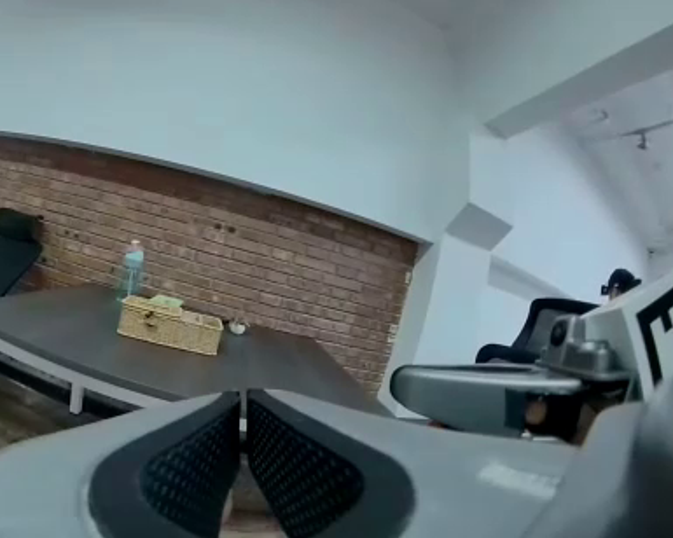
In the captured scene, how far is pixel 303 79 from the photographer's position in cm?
122.6

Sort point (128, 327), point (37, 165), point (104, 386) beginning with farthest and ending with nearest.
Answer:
point (37, 165), point (128, 327), point (104, 386)

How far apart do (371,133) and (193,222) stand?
1.060 metres

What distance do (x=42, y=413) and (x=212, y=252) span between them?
1.338m

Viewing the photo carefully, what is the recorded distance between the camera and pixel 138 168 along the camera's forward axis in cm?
103.7

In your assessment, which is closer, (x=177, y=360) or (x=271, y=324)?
(x=177, y=360)

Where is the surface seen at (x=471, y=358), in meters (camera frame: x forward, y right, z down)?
(1.614, 0.847, 0.541)

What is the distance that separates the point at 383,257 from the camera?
61.96 inches

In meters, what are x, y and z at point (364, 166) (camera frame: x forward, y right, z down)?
(1.362, 0.161, -0.527)

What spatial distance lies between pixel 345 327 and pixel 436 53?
6.345 ft

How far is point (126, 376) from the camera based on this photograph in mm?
408

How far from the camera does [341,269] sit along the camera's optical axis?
147.5cm

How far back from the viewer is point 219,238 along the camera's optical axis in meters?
1.218

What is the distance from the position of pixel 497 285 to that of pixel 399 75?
1.444 metres

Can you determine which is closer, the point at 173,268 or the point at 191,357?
the point at 191,357

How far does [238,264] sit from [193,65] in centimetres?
109.1

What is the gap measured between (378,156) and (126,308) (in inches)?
53.50

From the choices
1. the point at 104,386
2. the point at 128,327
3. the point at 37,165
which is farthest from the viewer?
the point at 37,165

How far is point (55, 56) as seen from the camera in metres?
0.663

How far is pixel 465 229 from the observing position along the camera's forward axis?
4.979 feet

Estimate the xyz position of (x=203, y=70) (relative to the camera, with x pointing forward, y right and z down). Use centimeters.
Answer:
(102.6, -60.5, -103.1)

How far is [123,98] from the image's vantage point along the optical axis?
0.873 m

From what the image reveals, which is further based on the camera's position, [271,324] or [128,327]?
[271,324]
